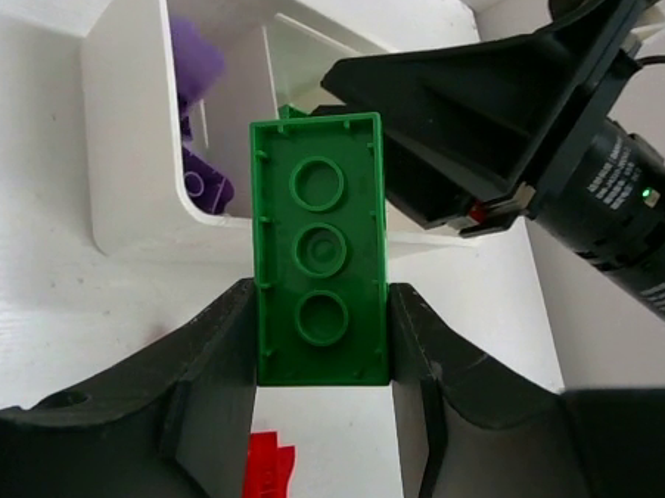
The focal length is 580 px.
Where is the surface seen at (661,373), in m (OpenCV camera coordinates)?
(0.415, 0.157, 0.711)

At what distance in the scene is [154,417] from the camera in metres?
0.071

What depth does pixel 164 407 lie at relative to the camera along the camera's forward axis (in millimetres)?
75

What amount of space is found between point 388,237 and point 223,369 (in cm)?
23.9

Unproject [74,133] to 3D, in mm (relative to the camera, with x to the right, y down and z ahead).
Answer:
(-134, -60, 302)

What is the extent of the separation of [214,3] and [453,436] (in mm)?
297

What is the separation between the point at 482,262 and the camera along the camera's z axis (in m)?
0.645

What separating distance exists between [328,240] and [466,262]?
0.491 meters

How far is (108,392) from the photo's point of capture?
0.080 metres

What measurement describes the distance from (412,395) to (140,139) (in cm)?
19.3

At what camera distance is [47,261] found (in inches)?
10.84

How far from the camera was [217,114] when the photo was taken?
35.4 cm

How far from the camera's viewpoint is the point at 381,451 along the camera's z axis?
0.425m

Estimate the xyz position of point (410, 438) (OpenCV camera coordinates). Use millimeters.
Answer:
(15, 36, 109)

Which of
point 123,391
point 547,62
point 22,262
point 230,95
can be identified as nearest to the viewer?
point 123,391

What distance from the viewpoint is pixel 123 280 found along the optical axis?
30.3cm

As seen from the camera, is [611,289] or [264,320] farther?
[611,289]

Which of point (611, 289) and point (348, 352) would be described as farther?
point (611, 289)

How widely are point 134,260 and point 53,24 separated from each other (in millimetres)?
133

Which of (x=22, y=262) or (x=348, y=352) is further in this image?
(x=22, y=262)

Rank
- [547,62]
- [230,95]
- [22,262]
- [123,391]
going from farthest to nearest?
[230,95], [22,262], [547,62], [123,391]

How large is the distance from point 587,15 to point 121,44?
205 mm

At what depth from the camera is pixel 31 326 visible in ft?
0.862
